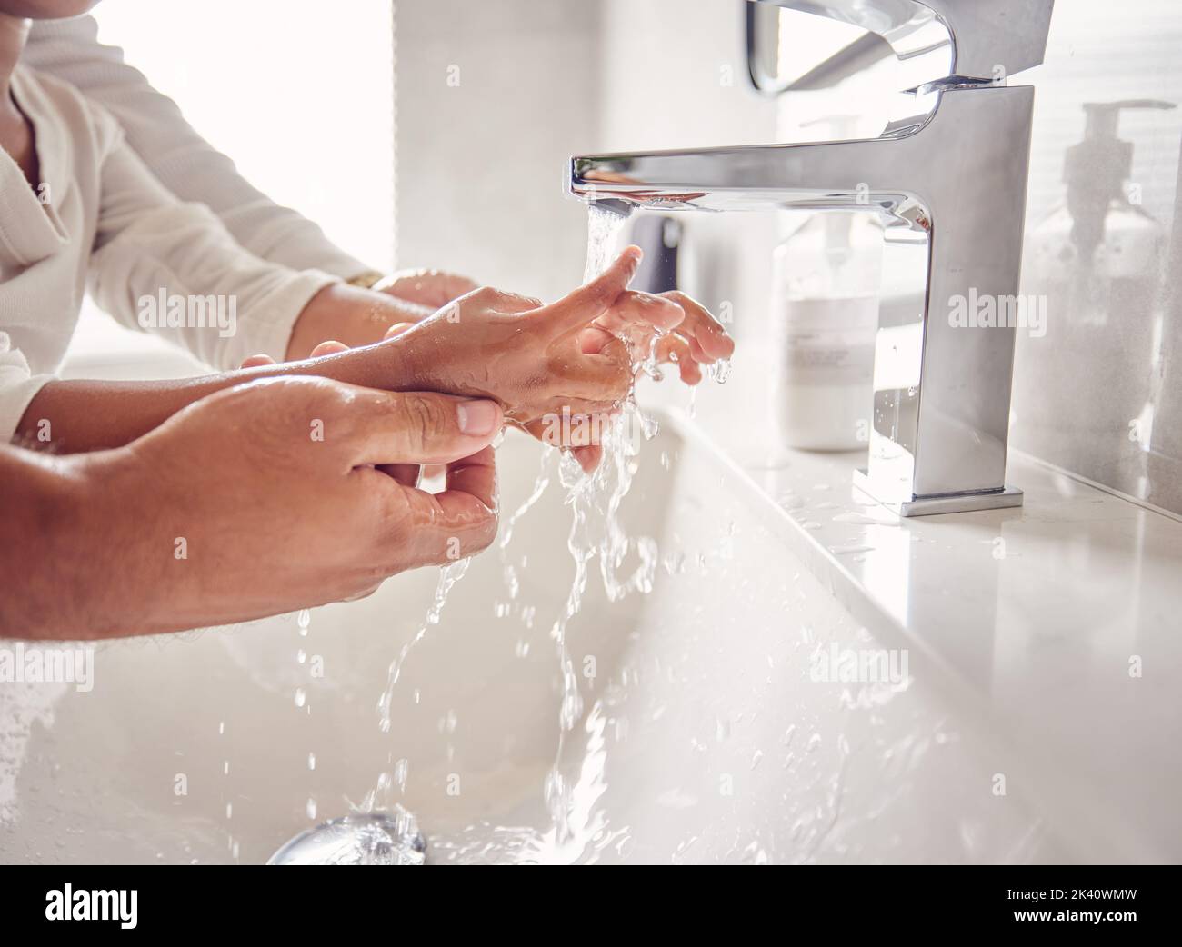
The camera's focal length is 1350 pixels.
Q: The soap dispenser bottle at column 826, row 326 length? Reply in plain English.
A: around 0.155m
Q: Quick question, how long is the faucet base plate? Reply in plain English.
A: close to 0.066m
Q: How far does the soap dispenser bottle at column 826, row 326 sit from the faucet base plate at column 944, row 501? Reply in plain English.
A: They're about 0.129m apart.
